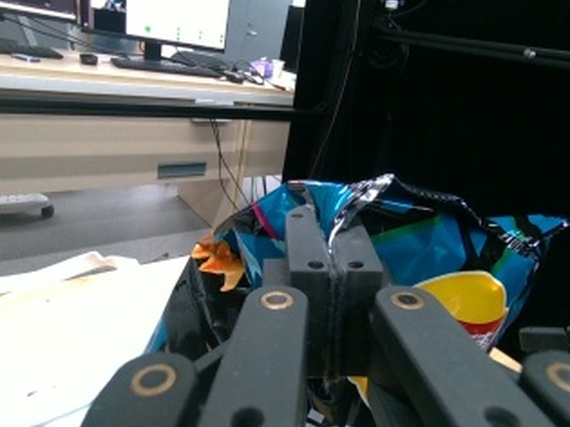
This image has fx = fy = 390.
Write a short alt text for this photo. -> Robot gripper holding shiny packaging in an office
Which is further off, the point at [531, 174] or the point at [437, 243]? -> the point at [531, 174]
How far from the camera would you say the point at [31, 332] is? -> 36.1 centimetres
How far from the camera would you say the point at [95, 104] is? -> 119.1 centimetres
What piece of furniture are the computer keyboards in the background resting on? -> A desk
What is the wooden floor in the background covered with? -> The floor is grey, not wooden
